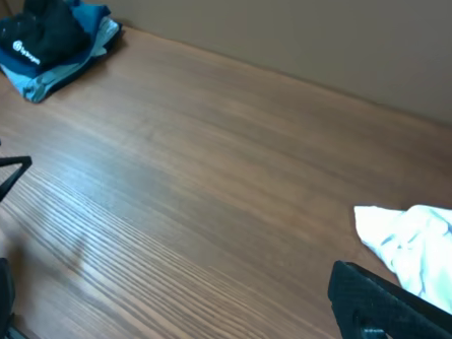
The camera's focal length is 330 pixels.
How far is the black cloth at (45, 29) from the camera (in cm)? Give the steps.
True span ≈ 17.9 cm
Endpoints: (18, 60), (67, 5)
Span in the image = √((67 - 18)² + (60 - 5)²) = 74 px
Depth = focal length · true span / span in the image = 330 · 17.9 / 74 = 79.8 cm
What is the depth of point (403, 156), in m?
0.642
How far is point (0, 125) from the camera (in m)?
0.756
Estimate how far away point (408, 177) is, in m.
0.615
